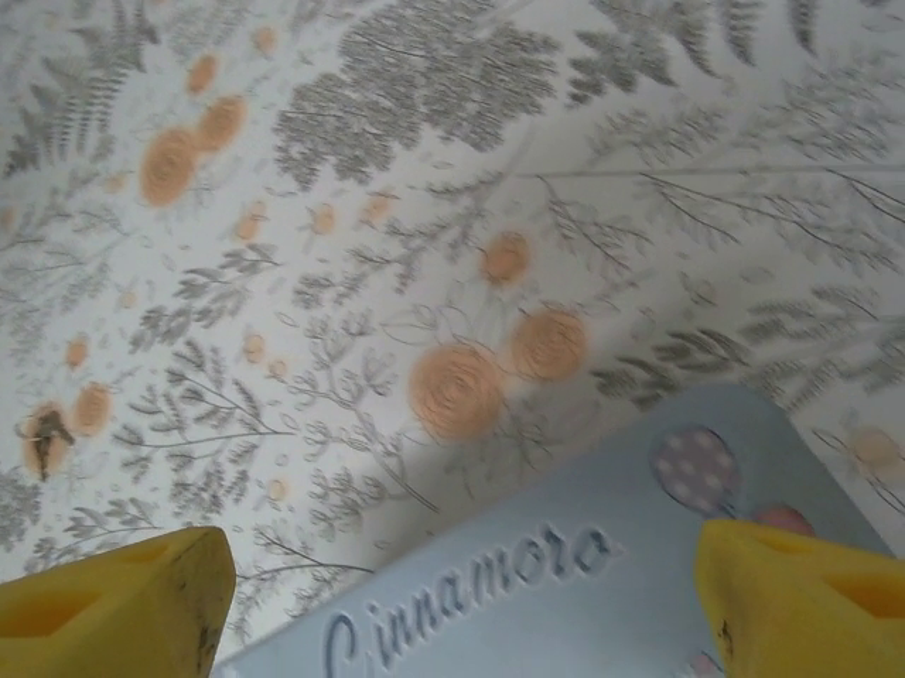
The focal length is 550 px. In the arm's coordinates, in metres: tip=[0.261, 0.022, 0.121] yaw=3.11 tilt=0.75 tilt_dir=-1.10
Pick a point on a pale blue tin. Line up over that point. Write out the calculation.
Pale blue tin: pixel (566, 557)
Where the gripper would land: (526, 522)
Gap right in the image ≈ 0.009 m
Gap up in the image ≈ -0.007 m
Image right, in the arm's axes = (cos(yaw), sin(yaw)) = (cos(3.11), sin(3.11)) = (-1.000, 0.032)
Image up, in the arm's axes = (-sin(yaw), cos(yaw)) = (-0.032, -1.000)
Move = gap right × image right + gap up × image up = 0.009 × (-1.000, 0.032) + (-0.007) × (-0.032, -1.000) = (-0.009, 0.007) m
Target = tip + move = (0.261, 0.022) + (-0.009, 0.007) = (0.252, 0.029) m
Length of the move = √((-0.009)² + 0.007²) = 0.011 m
Lined up before the move (within 0.02 m)? 0.011 < 0.02, so yes
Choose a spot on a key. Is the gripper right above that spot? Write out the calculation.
Key: pixel (47, 438)
Where the gripper would land: (526, 522)
Gap right in the image ≈ -0.309 m
Gap up in the image ≈ 0.027 m
Image right, in the arm's axes = (cos(yaw), sin(yaw)) = (cos(3.11), sin(3.11)) = (-1.000, 0.032)
Image up, in the arm's axes = (-sin(yaw), cos(yaw)) = (-0.032, -1.000)
Move = gap right × image right + gap up × image up = -0.309 × (-1.000, 0.032) + 0.027 × (-0.032, -1.000) = (0.308, -0.037) m
Target = tip + move = (0.261, 0.022) + (0.308, -0.037) = (0.569, -0.015) m
Length of the move = √(0.308² + (-0.037)²) = 0.310 m
Lined up (within 0.02 m)? 0.310 ≥ 0.02, so no
